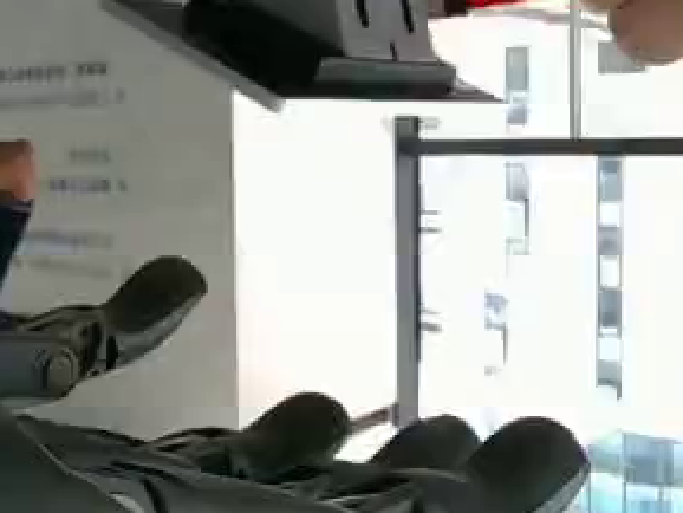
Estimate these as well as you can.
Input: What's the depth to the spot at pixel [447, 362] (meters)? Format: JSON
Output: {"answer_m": 4.230}
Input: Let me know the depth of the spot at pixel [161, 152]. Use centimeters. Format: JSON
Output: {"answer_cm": 343.2}
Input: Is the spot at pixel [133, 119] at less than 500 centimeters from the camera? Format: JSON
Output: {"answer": true}
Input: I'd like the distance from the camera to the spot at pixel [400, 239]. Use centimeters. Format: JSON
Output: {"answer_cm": 417.3}
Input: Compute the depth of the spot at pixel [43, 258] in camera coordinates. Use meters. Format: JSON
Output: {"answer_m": 3.765}
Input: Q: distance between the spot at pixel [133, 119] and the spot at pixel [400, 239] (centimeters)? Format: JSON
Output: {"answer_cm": 124.0}
